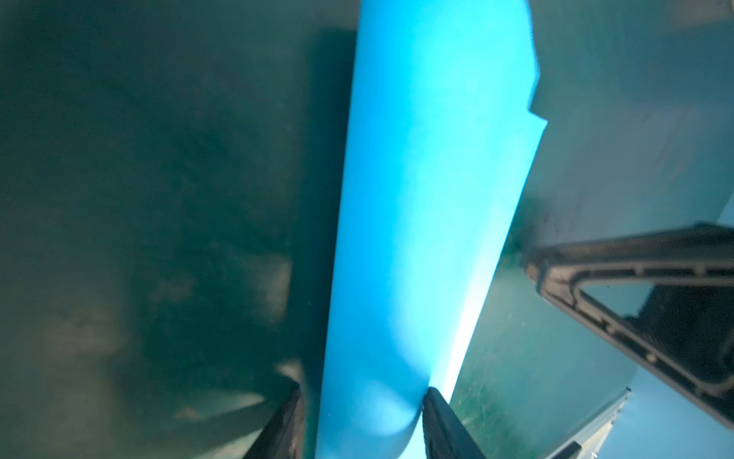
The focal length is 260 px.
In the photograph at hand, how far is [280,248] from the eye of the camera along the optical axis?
0.076 m

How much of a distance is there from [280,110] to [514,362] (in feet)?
0.694

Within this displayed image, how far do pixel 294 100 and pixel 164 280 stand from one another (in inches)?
2.11

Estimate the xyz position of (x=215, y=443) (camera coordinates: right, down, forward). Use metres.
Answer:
(-0.051, 0.066, 0.088)

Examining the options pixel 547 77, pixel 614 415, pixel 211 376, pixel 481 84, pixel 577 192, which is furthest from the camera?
pixel 614 415

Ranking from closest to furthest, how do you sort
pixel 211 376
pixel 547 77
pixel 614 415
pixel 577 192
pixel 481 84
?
1. pixel 481 84
2. pixel 211 376
3. pixel 547 77
4. pixel 577 192
5. pixel 614 415

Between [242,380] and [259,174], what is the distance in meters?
0.063

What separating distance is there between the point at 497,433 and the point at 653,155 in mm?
233

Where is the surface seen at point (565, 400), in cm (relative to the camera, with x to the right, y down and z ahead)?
(23.5, 17.4, 29.6)

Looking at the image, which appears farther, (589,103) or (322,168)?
(589,103)

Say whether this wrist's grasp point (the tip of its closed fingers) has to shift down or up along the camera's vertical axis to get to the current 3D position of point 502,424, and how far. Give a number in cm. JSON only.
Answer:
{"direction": "down", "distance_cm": 9.7}

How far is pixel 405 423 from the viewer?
0.268 feet

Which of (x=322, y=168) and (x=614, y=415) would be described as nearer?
(x=322, y=168)

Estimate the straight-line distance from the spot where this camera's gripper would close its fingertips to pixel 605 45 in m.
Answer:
0.174

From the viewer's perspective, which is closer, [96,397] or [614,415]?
[96,397]

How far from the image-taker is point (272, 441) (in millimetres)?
67

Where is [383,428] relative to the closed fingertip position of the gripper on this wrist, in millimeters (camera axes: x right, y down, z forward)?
(7, 4, -15)

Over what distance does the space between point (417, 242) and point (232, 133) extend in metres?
0.051

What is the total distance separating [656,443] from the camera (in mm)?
433

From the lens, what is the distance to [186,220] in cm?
6.3

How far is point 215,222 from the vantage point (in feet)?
0.215

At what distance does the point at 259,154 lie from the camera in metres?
0.065

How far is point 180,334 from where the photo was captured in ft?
0.232

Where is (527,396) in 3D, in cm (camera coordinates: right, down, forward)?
(14.4, 12.8, 22.5)

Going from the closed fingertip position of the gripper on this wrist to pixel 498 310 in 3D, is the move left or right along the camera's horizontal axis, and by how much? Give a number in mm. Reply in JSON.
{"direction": "right", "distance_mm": 80}

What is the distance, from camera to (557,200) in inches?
5.52

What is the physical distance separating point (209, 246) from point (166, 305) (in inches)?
0.71
